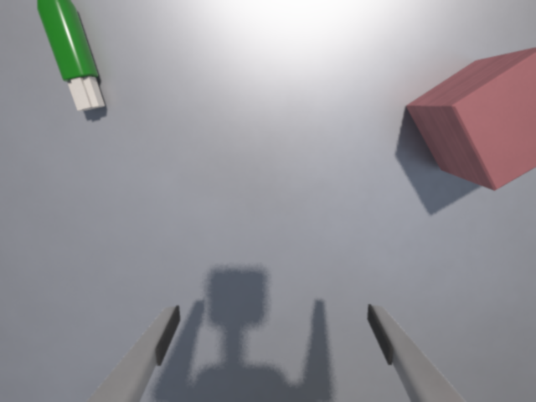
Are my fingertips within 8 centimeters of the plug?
no

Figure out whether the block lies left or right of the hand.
right

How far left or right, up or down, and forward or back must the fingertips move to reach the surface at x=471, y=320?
12.9 centimeters right, 6.0 centimeters down and 8.3 centimeters forward

